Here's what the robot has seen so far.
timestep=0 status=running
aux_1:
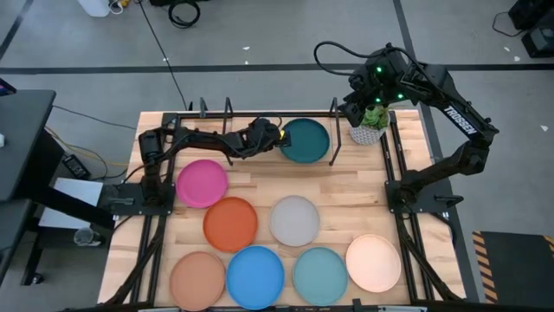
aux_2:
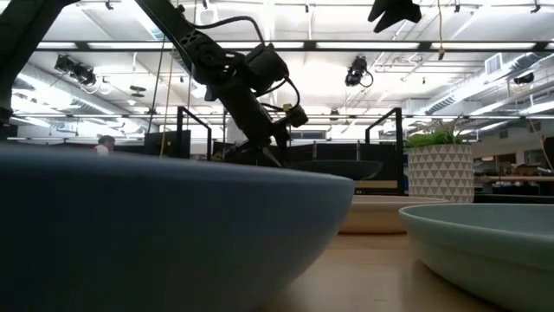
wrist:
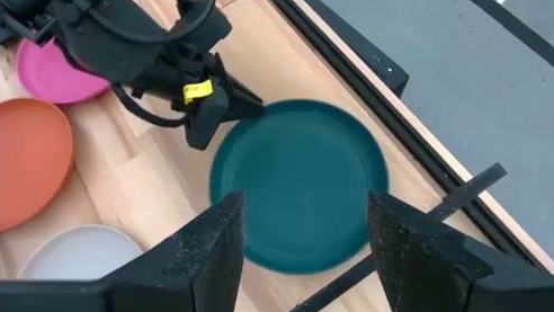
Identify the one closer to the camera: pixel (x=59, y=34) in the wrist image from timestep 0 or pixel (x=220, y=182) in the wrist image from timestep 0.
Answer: pixel (x=59, y=34) in the wrist image from timestep 0
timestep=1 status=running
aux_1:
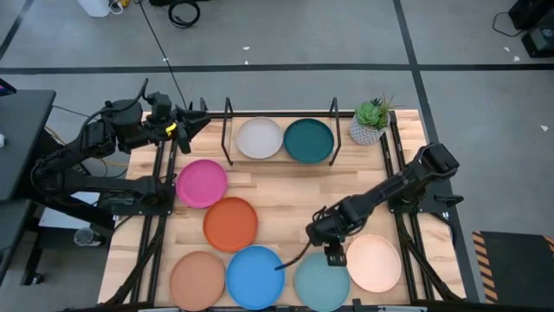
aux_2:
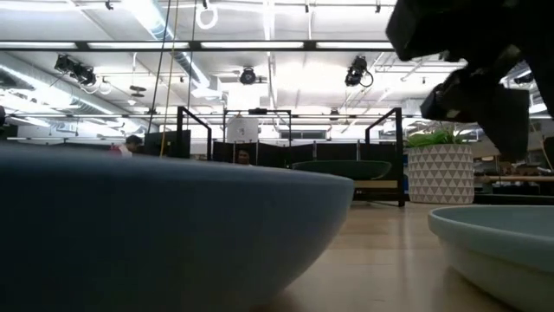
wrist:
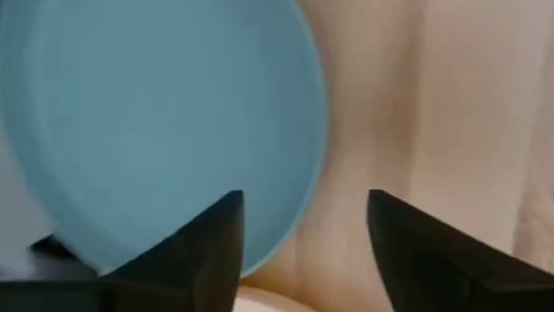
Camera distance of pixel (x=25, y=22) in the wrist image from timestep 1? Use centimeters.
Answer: 17.6 cm
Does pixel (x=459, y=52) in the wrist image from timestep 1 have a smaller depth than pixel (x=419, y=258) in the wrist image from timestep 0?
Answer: no
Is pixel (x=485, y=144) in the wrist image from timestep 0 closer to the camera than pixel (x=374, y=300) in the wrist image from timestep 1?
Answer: no
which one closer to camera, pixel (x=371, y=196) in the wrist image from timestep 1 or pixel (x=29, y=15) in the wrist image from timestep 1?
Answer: pixel (x=371, y=196) in the wrist image from timestep 1
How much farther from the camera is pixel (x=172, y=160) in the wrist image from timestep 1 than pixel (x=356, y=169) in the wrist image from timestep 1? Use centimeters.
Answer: 2.5 cm
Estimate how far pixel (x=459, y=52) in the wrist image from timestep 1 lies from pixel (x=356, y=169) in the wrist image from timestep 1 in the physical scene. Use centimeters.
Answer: 5.9 cm
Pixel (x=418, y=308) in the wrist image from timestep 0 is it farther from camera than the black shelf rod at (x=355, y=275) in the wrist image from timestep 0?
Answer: no
